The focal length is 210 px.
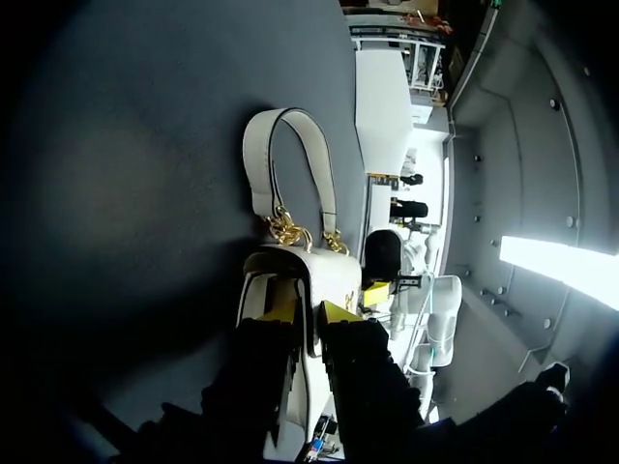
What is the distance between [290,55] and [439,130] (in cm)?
548.1

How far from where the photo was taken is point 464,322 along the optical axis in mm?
3243

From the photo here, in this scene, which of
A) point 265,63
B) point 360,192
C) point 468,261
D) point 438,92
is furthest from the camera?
point 468,261

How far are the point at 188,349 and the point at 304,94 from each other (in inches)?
8.11

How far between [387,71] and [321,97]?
43.5 cm

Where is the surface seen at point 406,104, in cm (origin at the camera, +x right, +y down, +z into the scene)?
(25.1, -32.4, 41.2)

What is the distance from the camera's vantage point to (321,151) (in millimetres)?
172

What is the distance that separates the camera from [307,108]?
16.8cm

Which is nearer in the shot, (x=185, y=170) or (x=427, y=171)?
(x=185, y=170)

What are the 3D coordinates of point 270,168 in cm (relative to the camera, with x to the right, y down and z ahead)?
(-1.9, -3.1, 9.8)

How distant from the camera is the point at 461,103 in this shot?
121.56 inches

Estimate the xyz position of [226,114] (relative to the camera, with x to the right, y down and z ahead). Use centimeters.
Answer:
(-3.9, -5.5, 8.0)

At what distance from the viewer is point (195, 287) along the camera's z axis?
7.8cm

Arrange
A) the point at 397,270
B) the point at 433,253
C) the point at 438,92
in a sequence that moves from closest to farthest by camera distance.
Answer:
the point at 397,270 → the point at 433,253 → the point at 438,92

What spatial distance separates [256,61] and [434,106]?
5460 mm

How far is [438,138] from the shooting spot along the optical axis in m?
4.233

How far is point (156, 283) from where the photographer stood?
5.7cm

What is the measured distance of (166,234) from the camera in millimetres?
61

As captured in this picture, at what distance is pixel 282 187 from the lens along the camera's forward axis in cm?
14.6

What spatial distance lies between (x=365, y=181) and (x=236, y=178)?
806 mm

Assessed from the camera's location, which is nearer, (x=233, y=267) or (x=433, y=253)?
(x=233, y=267)

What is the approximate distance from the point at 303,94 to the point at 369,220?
1407 millimetres
